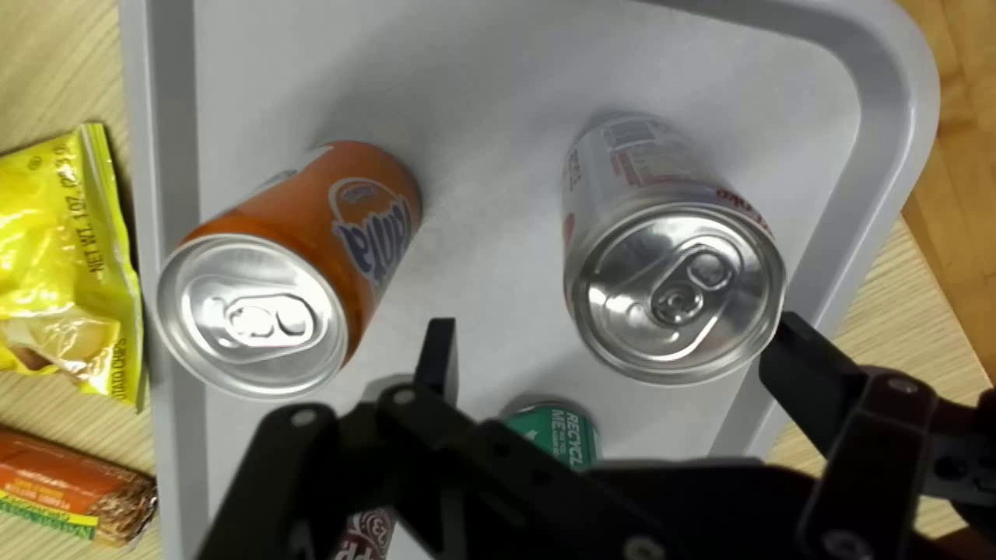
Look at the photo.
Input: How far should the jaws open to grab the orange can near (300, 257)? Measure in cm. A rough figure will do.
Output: 5 centimeters
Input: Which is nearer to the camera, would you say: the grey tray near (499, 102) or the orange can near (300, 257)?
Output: the orange can
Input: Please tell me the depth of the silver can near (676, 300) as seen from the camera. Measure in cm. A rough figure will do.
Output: 15 centimeters
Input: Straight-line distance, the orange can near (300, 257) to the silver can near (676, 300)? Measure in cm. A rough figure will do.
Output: 10 centimeters
